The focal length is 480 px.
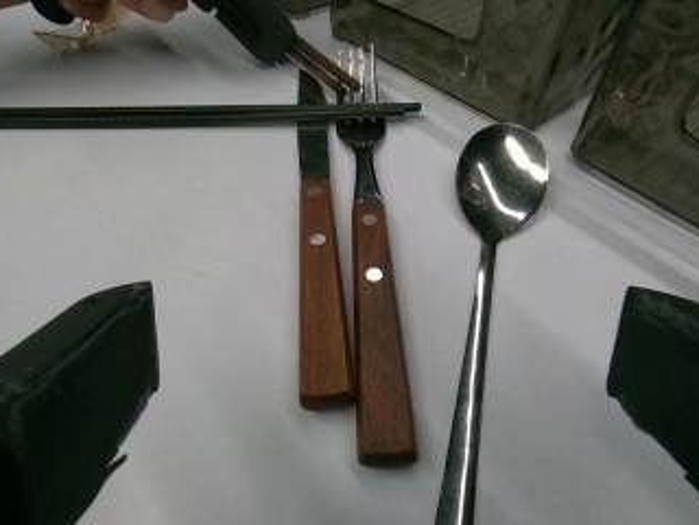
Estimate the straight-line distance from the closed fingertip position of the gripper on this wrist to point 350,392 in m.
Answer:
0.040

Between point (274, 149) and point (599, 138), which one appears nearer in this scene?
point (599, 138)

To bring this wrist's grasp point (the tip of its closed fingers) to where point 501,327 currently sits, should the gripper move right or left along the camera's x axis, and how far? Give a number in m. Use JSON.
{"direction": "right", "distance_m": 0.045}

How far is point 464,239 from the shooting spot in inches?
7.23

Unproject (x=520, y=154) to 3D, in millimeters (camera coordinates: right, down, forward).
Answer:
(67, -43, 189)

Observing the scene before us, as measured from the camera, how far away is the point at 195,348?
0.514ft

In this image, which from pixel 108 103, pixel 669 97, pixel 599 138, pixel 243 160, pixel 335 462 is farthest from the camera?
pixel 108 103

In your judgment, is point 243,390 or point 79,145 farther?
point 79,145

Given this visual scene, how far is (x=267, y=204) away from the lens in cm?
20.0

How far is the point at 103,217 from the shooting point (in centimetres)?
19.9

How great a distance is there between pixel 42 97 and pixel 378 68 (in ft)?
0.632

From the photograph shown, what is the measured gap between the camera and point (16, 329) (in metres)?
0.163

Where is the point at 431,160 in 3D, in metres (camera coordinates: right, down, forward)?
(0.037, -0.046, 0.215)

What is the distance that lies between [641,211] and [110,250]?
212mm

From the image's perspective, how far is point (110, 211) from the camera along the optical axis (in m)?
0.201

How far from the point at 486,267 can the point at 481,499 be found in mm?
79

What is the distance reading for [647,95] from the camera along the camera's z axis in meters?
0.173

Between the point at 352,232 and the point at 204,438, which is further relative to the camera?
the point at 352,232

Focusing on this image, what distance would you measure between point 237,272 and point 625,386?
0.426 feet

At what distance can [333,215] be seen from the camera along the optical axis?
0.598ft

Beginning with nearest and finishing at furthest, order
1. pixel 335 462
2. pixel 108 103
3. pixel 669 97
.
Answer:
pixel 335 462
pixel 669 97
pixel 108 103

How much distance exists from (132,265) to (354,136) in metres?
0.113

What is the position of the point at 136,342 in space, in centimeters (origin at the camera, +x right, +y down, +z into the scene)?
(-3.4, 1.3, 7.5)

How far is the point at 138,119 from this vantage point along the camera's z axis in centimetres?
23.7

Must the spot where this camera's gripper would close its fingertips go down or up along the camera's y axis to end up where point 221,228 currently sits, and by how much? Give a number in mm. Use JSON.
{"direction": "up", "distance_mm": 20}

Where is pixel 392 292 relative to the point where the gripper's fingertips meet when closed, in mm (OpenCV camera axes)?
(9, 3, 46)

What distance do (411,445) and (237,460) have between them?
0.162ft
